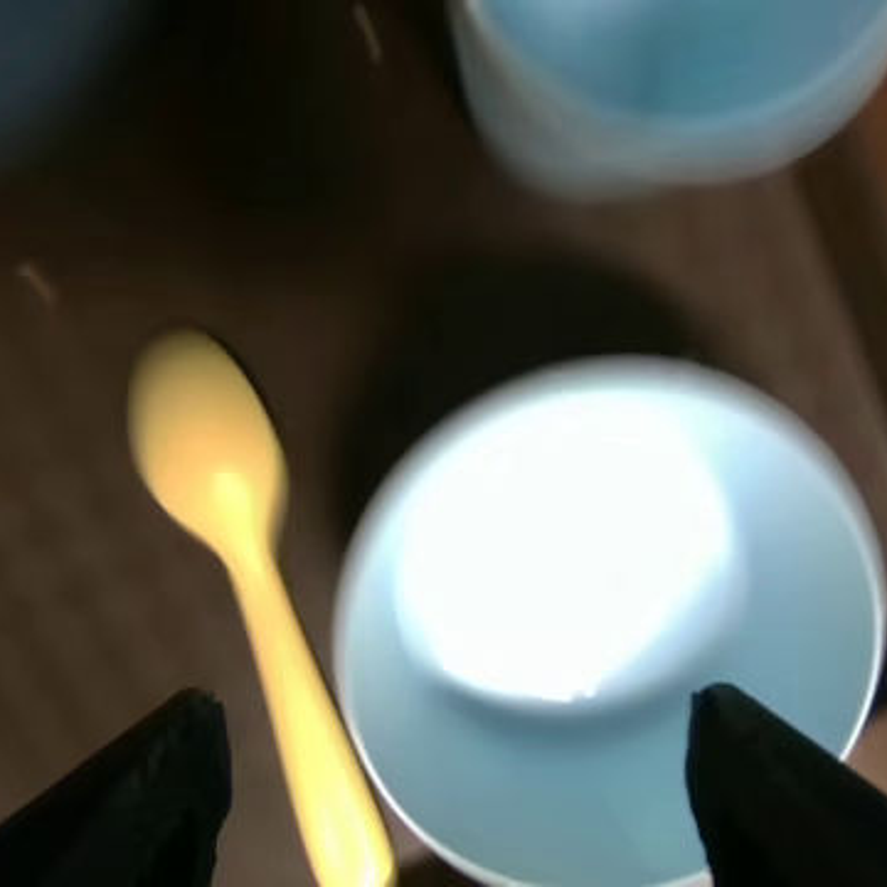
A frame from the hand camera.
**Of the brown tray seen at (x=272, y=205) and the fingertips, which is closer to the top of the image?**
the brown tray seen at (x=272, y=205)

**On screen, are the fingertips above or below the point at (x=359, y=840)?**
above

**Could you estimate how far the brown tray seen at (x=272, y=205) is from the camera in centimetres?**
19.3

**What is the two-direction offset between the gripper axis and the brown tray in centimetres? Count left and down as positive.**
[4.2, -3.9]

